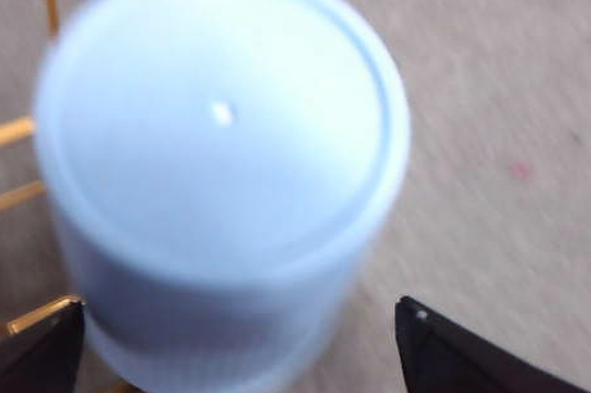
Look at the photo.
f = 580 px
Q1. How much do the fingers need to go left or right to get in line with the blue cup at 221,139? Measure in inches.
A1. left 0.1

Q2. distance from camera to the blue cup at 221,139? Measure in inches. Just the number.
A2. 3.4

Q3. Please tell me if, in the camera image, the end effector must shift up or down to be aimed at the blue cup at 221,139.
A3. up

